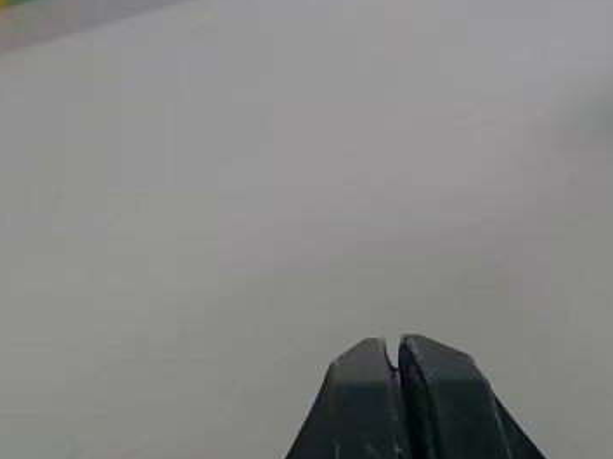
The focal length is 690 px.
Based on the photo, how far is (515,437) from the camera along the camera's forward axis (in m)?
0.069

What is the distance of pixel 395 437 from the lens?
0.068m

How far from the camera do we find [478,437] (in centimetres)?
6.7

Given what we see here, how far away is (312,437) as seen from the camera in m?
0.071

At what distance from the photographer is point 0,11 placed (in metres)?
0.473
